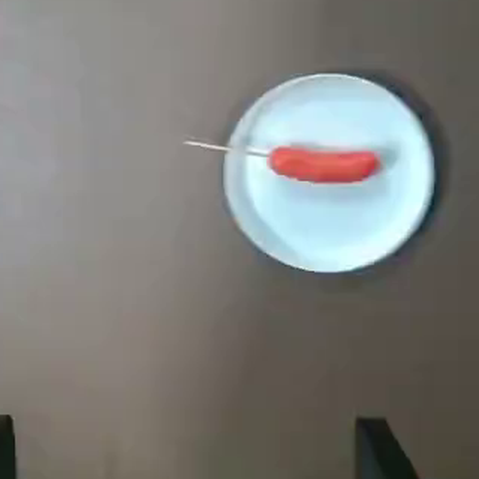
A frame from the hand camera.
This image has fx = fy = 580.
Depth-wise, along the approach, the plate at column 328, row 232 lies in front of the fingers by 40 cm.
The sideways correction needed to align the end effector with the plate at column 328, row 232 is 11 cm right.
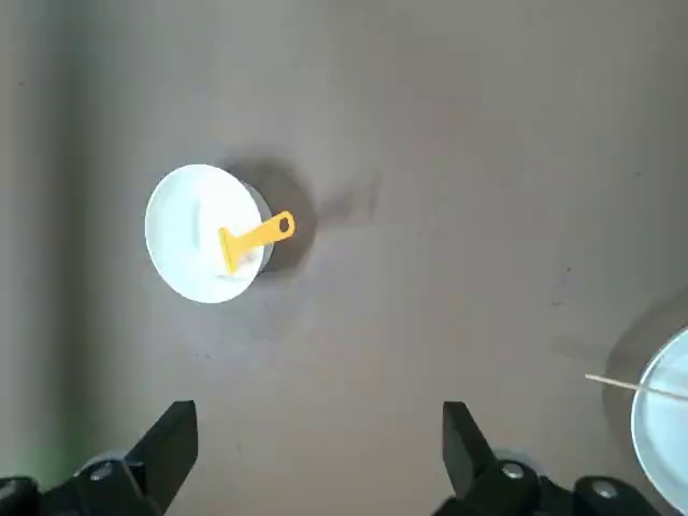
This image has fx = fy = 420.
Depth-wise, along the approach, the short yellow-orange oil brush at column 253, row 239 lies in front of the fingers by 19 cm.
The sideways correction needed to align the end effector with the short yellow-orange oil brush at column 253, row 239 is 7 cm left.
